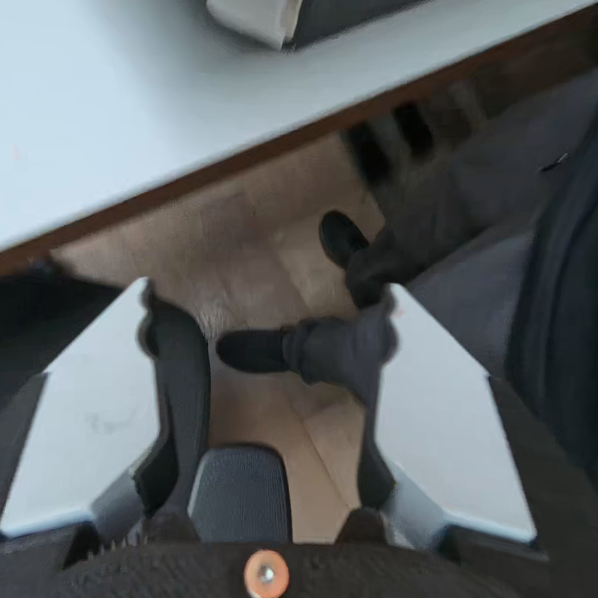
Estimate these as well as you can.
how far away is the point at [533, 163] from the camera in this shot
(Unit: cm) Round it. Reply in plain English.
Measured from the camera, the point at [533, 163] is 40 cm away.
Report the depth value at the point at [587, 308]. (Unit: cm) Round it. Reply in plain English.
The distance between the lens and the point at [587, 308] is 24 cm.
does the point at [63, 421] sit further than 10 cm away from the lens
no
Is the point at [464, 405] located more distant from the camera compared to the point at [400, 119]?
no
